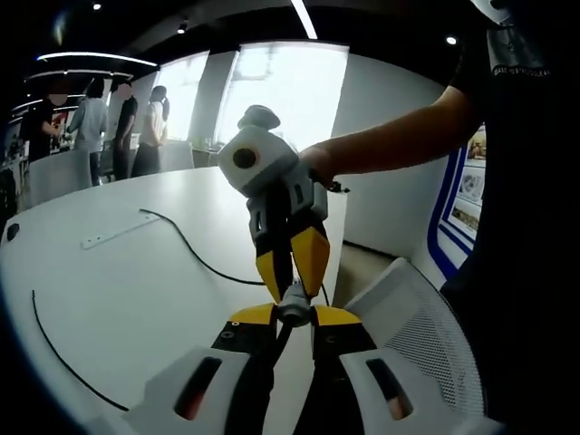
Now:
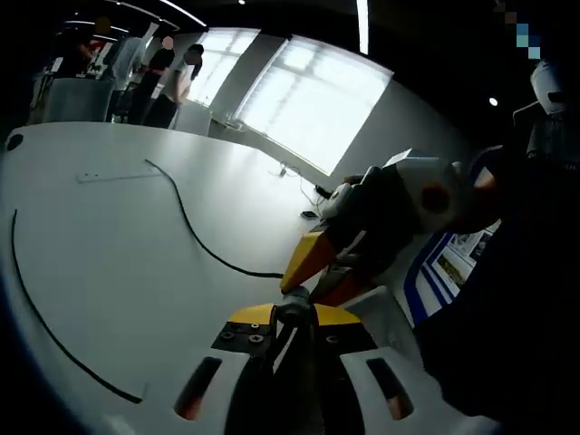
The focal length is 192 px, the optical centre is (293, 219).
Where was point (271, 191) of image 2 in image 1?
hidden
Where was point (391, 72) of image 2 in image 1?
[347, 47]
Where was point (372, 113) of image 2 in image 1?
[343, 91]
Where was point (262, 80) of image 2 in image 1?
[227, 97]
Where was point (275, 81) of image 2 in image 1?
[240, 94]
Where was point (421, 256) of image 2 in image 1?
[436, 215]
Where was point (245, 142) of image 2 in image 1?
hidden
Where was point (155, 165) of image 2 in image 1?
[151, 211]
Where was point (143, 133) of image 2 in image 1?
[131, 185]
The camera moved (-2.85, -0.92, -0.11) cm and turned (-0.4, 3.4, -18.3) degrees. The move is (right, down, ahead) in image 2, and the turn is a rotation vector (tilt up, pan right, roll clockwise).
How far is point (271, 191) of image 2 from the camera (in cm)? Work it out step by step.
Same point in image 1: hidden, so can't triangulate
Estimated depth ≈ 97.7 cm
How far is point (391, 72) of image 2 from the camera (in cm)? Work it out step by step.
Same point in image 1: (347, 47)
Lens distortion: too large to triangulate
Estimated depth ≈ 177.1 cm
